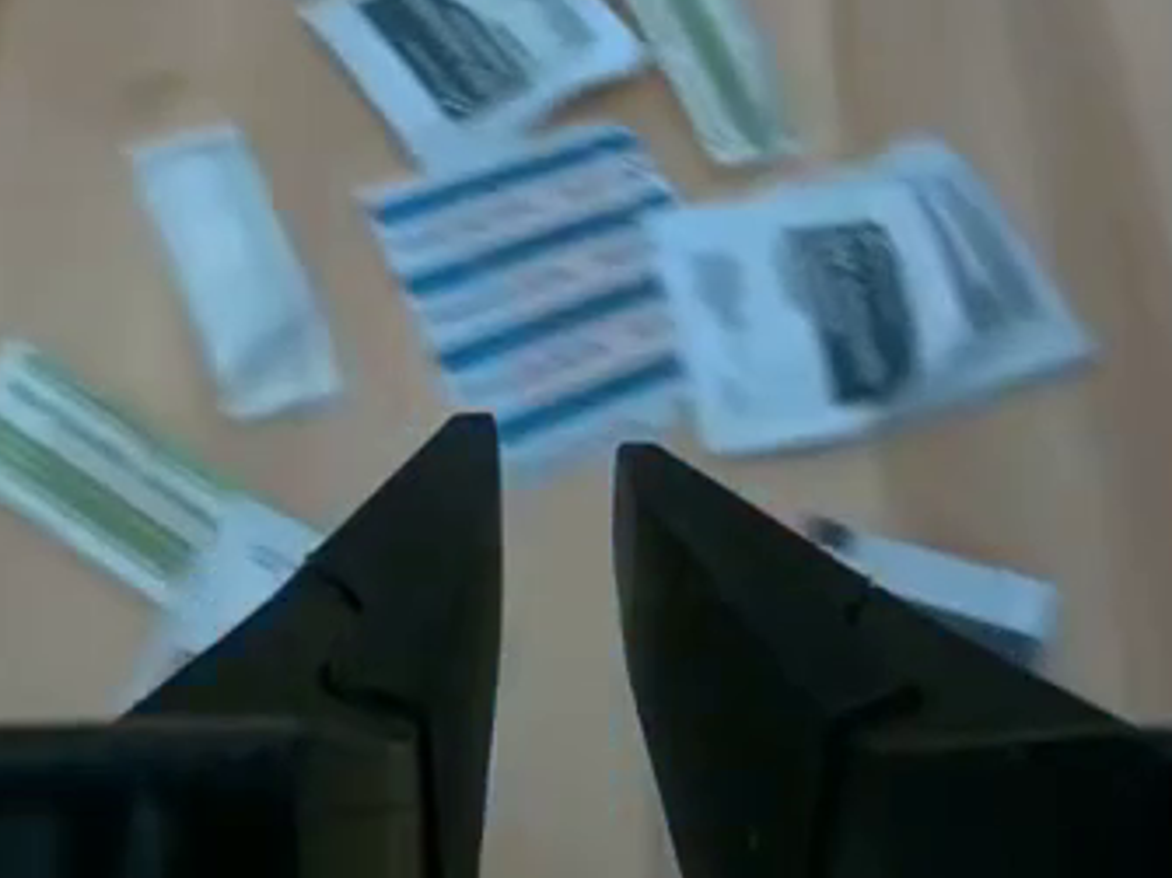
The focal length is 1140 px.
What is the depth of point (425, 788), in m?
0.06
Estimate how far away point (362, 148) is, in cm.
22.6
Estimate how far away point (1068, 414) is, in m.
0.22
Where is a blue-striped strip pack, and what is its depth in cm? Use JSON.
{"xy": [516, 243], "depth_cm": 22.1}
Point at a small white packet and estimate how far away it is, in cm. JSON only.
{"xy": [204, 190], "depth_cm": 21.8}
